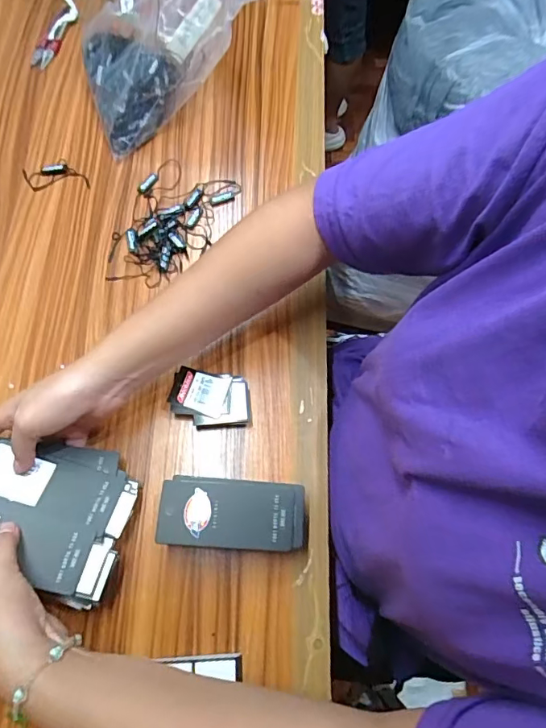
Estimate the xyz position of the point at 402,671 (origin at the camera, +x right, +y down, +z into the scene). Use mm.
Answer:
(125, 297, 449)

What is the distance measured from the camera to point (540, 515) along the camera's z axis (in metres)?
0.219

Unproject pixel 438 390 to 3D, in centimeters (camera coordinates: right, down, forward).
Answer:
(10.1, 1.6, 28.2)

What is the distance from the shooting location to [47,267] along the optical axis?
0.483 m

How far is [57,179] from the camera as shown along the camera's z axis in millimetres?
525

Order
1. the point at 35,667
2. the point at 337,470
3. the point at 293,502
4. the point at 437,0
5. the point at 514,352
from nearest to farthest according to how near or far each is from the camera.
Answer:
the point at 514,352 < the point at 35,667 < the point at 293,502 < the point at 337,470 < the point at 437,0

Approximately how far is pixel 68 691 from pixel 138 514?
0.151 meters

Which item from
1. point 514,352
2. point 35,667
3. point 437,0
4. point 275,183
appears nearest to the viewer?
point 514,352

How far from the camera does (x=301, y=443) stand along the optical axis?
0.435 metres

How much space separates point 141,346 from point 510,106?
28.6 centimetres

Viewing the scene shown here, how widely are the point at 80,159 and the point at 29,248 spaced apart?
0.127 metres

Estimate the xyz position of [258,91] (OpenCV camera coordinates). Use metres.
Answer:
(-0.018, -0.340, 0.578)

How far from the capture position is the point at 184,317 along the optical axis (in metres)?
0.366

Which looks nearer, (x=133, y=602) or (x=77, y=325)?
(x=133, y=602)

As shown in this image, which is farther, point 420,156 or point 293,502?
point 293,502

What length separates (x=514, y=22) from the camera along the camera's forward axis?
0.717 meters

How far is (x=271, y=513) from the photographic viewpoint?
0.377 metres

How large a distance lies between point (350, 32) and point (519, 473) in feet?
4.661

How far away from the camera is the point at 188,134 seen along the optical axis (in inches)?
21.92

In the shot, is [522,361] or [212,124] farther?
[212,124]

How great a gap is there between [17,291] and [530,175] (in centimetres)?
45.7

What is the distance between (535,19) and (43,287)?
85.6 cm

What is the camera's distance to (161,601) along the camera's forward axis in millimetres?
388
